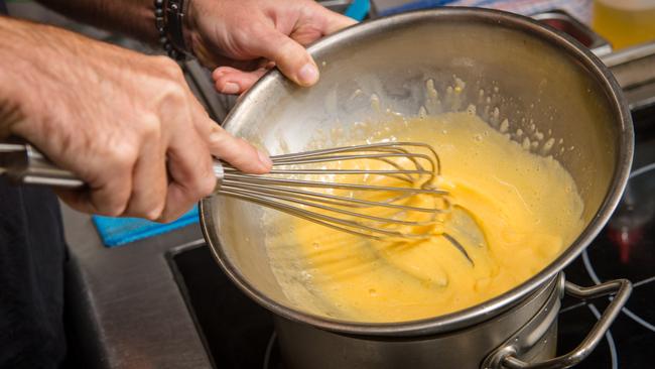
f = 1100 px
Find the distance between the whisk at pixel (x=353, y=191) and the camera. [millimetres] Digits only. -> 839
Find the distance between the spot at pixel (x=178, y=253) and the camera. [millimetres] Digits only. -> 887
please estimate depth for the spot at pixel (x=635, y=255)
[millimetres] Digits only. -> 837
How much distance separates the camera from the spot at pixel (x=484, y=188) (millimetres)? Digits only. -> 829
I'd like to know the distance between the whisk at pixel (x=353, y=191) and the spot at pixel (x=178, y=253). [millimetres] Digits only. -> 155
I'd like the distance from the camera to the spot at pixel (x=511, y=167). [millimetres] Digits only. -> 831
